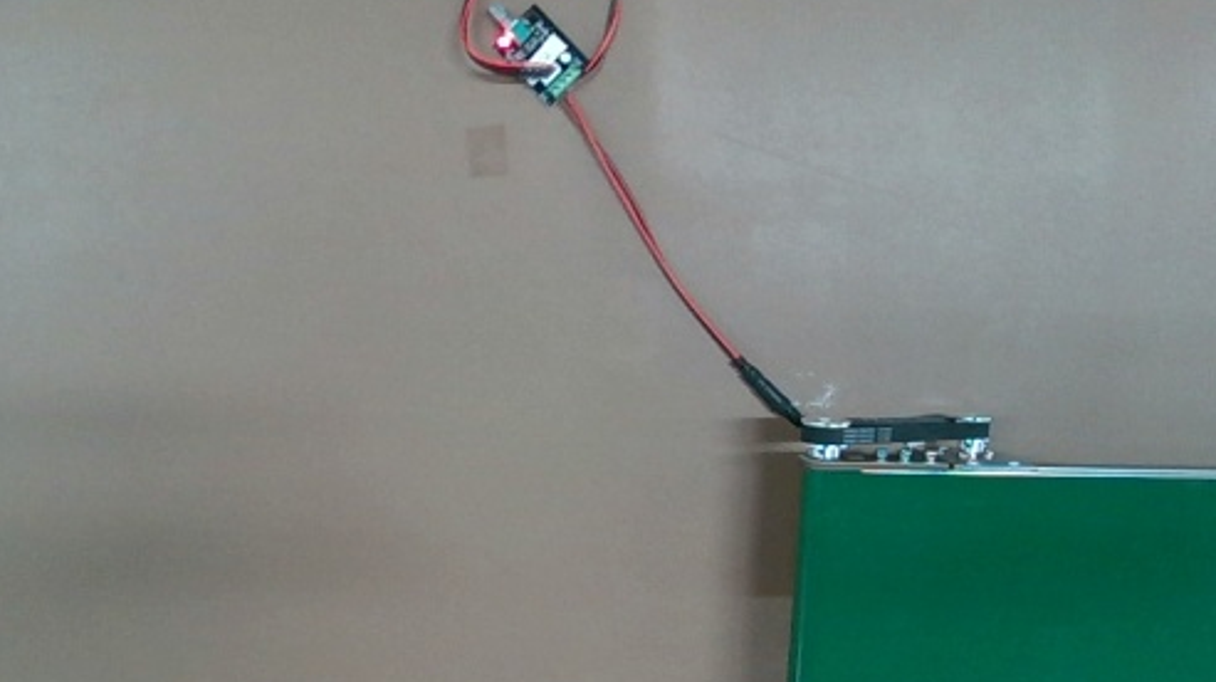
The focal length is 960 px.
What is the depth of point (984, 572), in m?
0.552
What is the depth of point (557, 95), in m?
0.564
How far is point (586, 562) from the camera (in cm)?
61.9
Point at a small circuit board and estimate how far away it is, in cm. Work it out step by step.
Location: (530, 38)
Opposite edges: (495, 8), (572, 85)
Apparent size = √((572 − 495)² + (85 − 8)²) = 109 px
Real size ≈ 6.4 cm
Depth = focal length × real size ÷ apparent size = 960 × 6.4 ÷ 109 = 56.4 cm
